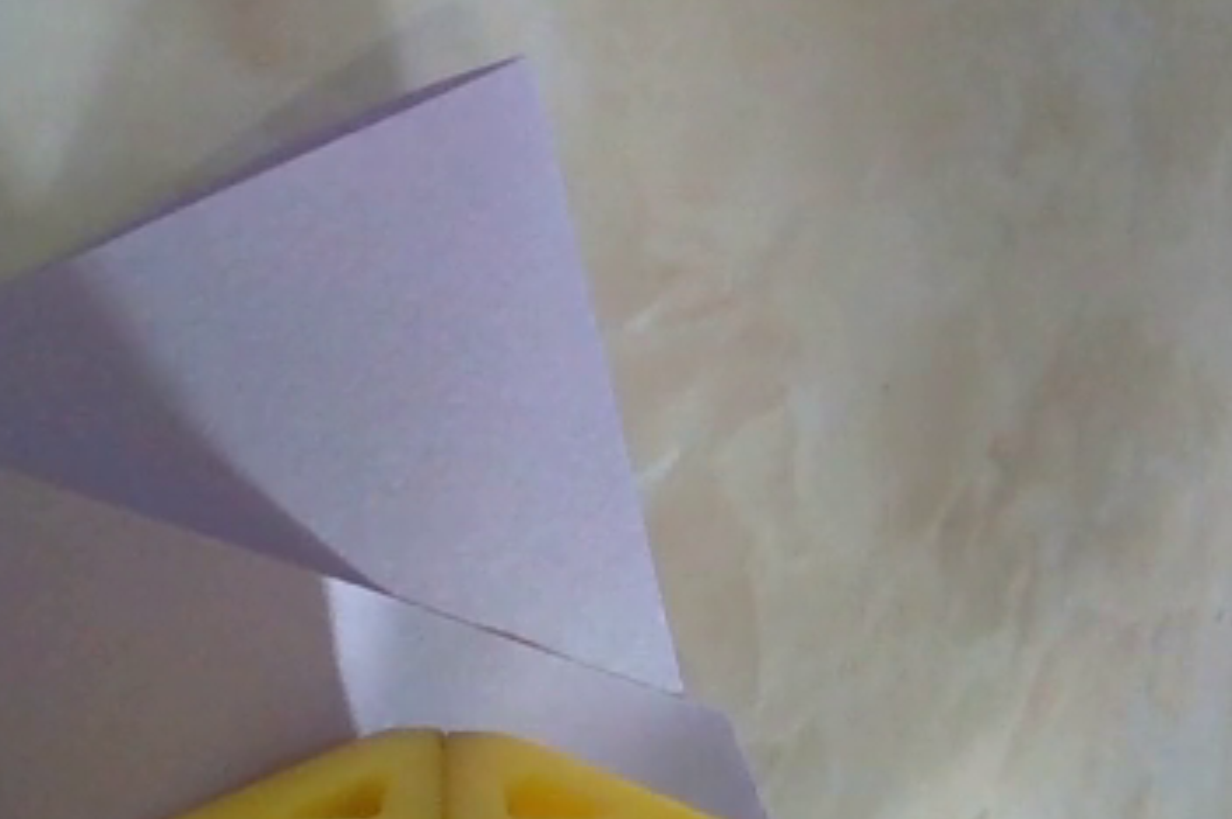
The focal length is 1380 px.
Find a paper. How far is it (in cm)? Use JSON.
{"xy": [351, 362], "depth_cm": 8.9}
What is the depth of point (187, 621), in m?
0.081
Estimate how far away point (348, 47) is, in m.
0.090
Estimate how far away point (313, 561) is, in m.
0.088
